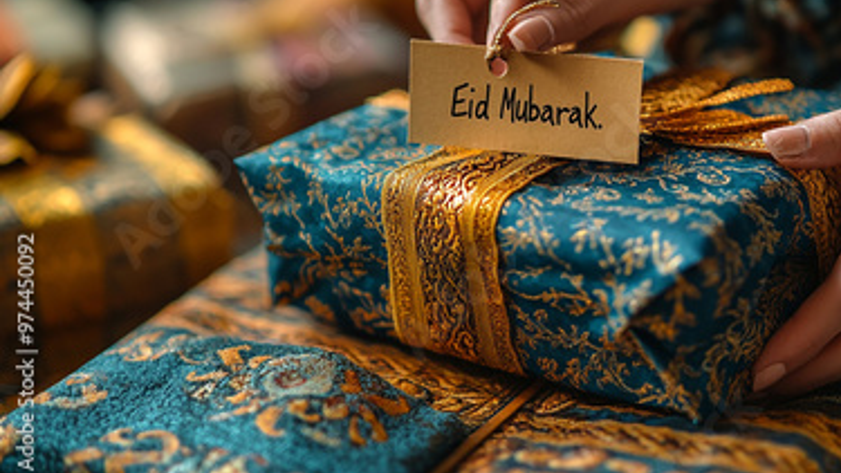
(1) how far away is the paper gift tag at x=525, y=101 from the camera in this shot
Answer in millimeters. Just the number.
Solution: 568
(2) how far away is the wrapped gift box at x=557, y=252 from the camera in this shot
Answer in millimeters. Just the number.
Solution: 531
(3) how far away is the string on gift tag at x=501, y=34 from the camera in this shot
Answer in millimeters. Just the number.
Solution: 568
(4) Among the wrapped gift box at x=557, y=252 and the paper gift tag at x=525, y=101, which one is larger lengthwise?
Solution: wrapped gift box
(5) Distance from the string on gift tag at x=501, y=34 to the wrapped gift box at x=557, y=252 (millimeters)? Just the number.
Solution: 94
